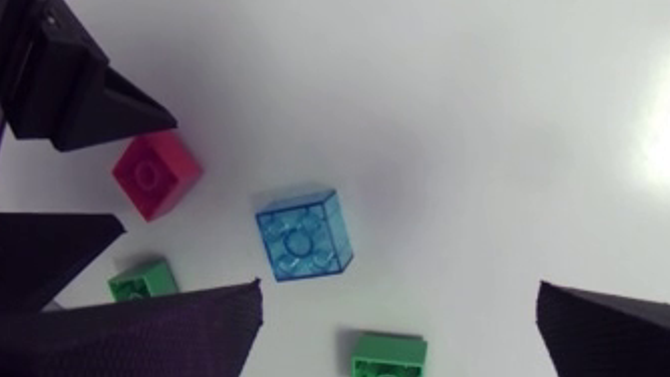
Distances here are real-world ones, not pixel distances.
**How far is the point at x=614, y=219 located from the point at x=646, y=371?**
12.5cm

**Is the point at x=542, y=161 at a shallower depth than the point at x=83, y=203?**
yep

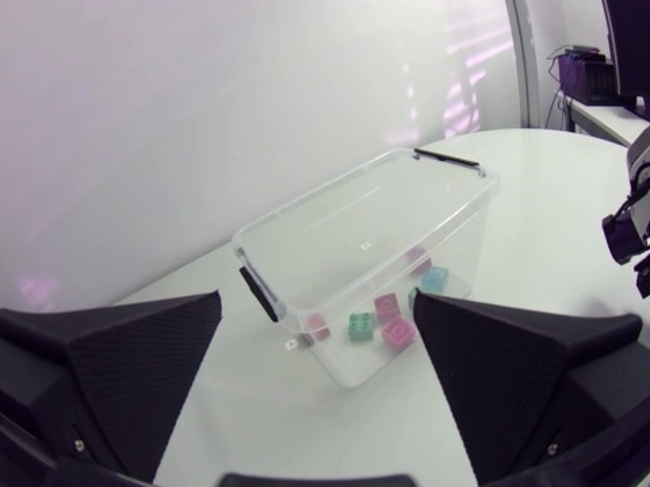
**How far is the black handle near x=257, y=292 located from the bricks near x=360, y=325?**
10.4cm

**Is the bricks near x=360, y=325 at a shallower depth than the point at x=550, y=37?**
yep

